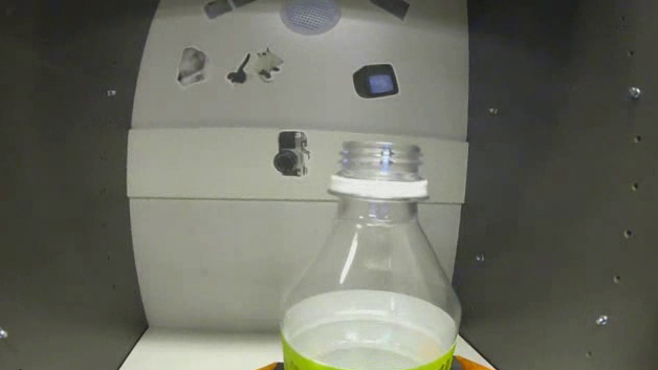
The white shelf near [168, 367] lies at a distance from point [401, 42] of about 442 mm.
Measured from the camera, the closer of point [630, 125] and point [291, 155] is point [630, 125].
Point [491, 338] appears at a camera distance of 262 mm.
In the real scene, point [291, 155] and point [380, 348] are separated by 243 mm, point to point.
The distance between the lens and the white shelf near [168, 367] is 248 mm.
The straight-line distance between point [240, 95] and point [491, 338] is 362 mm.
